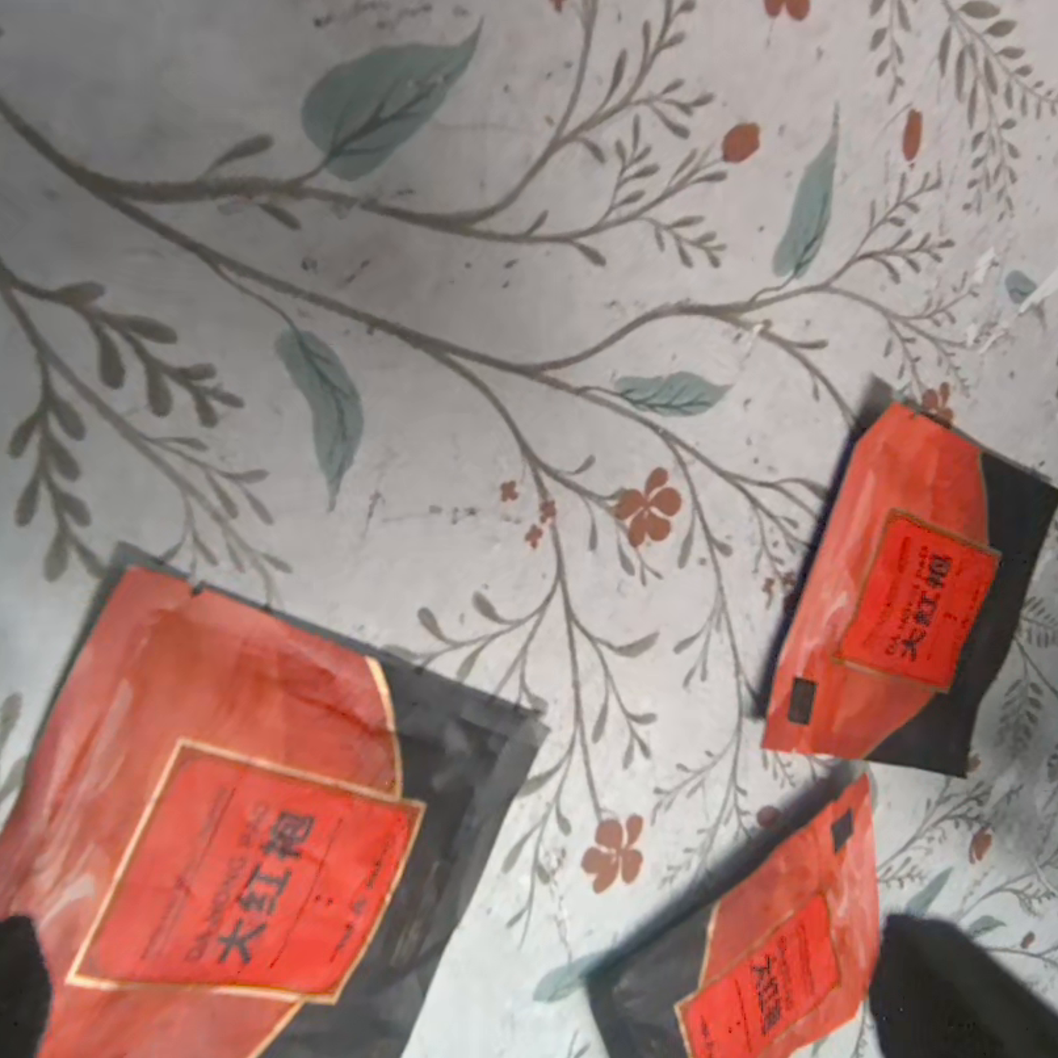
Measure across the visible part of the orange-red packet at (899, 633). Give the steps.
Actual span: about 7.9 cm
Edges: (856, 757), (967, 440)
Apparent span = sqrt((967 - 856)^2 + (757 - 440)^2) = 336 px
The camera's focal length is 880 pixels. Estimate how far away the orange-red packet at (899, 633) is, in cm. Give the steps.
Distance from the camera = focal length * actual span / apparent span = 880 * 7.9 / 336 = 20.7 cm
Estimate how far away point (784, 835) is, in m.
0.223
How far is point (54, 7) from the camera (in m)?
0.109
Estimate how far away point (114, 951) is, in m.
0.139
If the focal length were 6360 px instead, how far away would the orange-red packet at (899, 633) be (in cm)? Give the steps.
Distance from the camera = focal length * actual span / apparent span = 6360 * 7.9 / 336 = 149.5 cm
